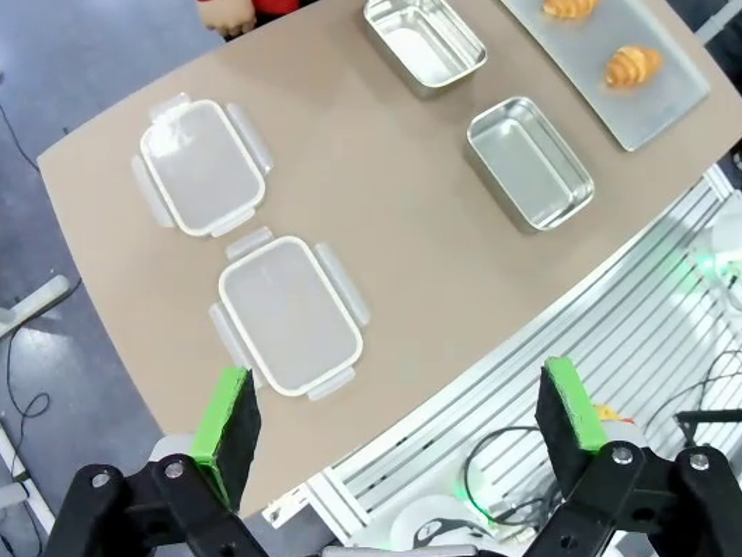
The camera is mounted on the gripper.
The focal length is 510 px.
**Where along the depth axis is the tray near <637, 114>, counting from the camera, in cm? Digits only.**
80.8

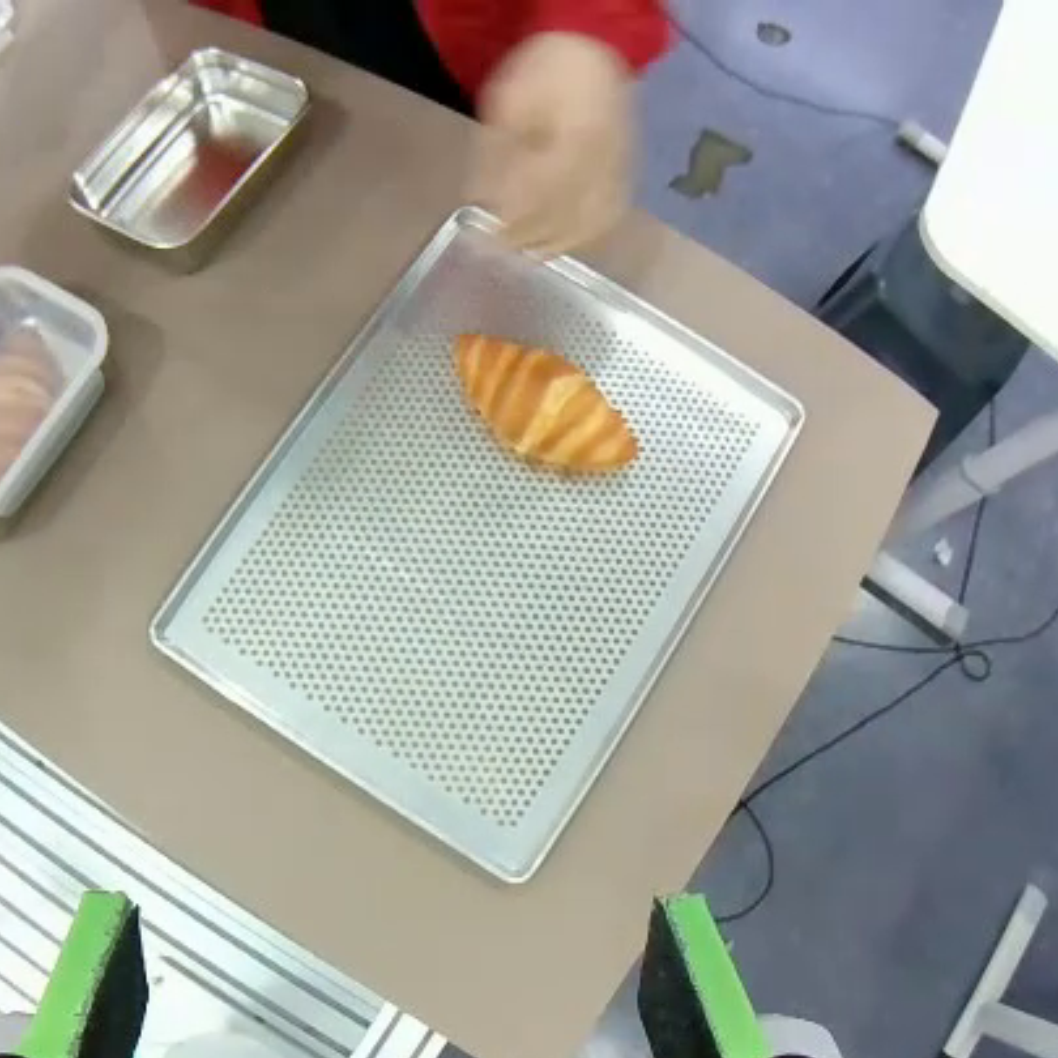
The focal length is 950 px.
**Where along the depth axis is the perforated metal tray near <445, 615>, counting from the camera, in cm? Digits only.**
64.0

